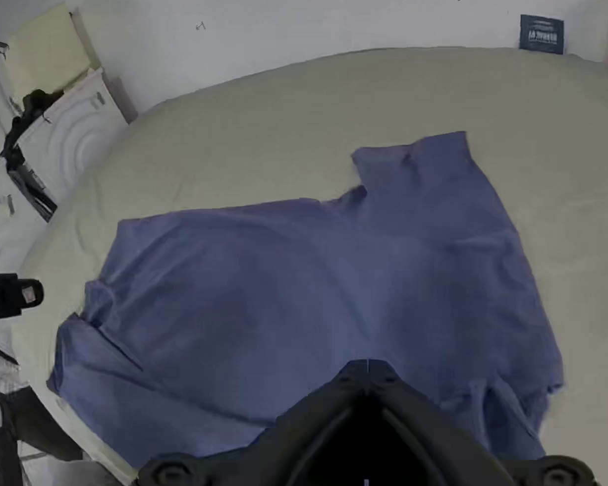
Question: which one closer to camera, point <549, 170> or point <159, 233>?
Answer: Point <549, 170> is the nearer one.

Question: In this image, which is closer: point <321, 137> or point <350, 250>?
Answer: That's point <350, 250>.

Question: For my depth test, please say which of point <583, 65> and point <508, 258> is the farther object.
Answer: Point <583, 65> is further.

